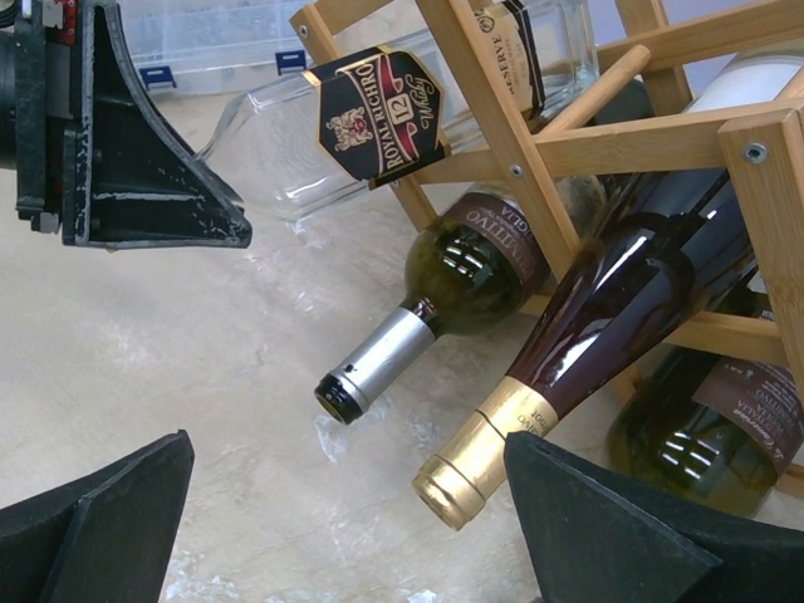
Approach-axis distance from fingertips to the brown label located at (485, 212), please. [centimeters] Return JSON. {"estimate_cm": 17.9}
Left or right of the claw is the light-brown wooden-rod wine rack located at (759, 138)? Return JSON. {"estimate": "right"}
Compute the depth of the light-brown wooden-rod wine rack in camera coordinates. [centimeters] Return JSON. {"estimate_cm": 17.8}
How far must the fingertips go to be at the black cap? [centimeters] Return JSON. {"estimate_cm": 14.1}
